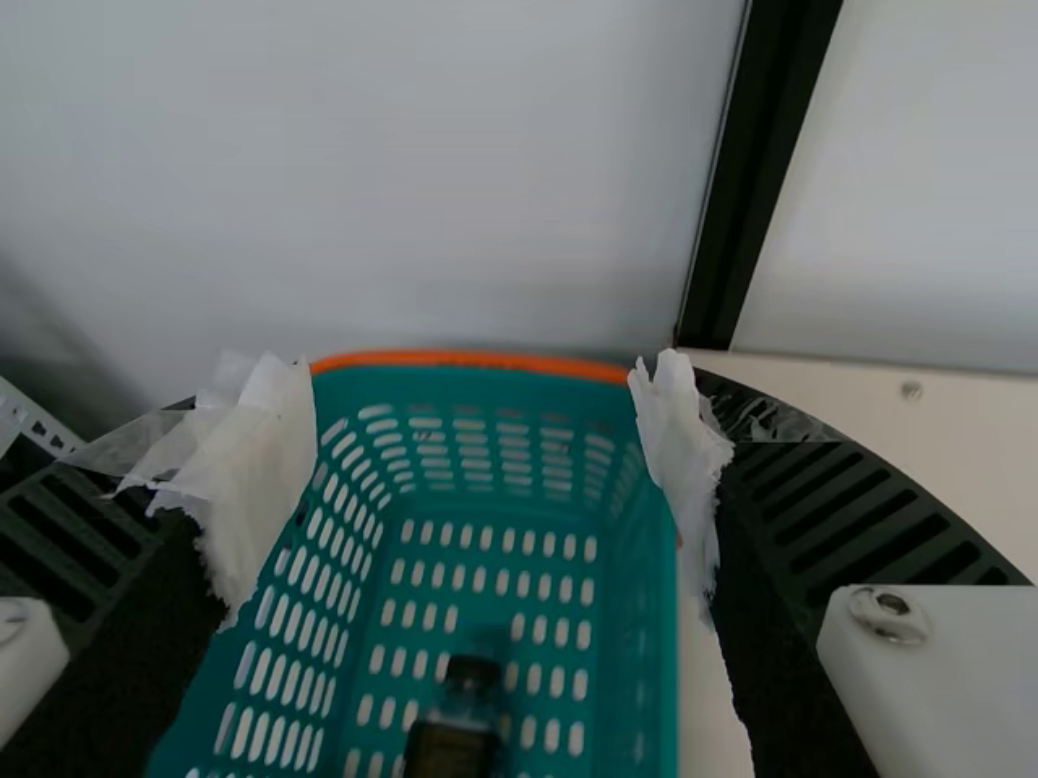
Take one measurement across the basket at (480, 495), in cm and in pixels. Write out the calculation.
True size ≈ 25.4 cm
Opposite edges: (411, 354), (411, 720)
Size in the image = 720 - 354 = 366 px
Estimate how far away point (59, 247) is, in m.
0.61
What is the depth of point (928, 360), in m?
0.52
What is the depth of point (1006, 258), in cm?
43.2
